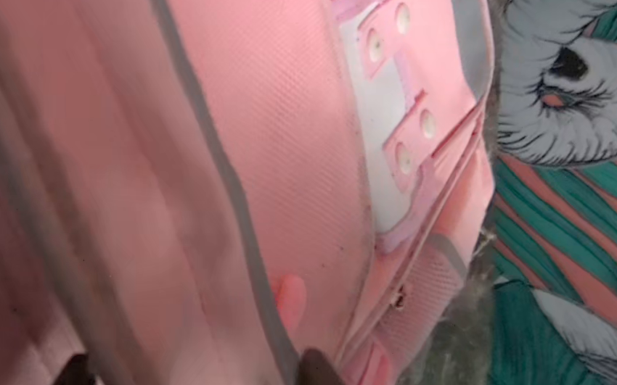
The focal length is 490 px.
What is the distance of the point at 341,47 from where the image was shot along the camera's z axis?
0.633 ft

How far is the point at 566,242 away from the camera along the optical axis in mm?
683

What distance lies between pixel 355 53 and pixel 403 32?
5.1cm

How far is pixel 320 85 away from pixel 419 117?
104 mm

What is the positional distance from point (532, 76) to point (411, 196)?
20.69 inches

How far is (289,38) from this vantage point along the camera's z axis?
0.156m

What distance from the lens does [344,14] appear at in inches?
7.64

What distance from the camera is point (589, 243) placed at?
672mm

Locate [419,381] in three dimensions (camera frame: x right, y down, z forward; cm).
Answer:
(8.0, 13.4, 45.3)

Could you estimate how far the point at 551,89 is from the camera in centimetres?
69.7

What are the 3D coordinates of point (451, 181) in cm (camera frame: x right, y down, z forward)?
(7.5, -0.9, 30.1)

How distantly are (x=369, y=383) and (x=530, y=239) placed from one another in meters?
0.526

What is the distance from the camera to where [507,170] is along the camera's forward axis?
71.9 centimetres

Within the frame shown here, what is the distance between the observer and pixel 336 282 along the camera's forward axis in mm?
208

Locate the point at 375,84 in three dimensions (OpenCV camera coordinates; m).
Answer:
(0.028, -0.046, 0.227)

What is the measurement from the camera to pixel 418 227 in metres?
0.270

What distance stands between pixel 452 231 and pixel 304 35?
0.168m
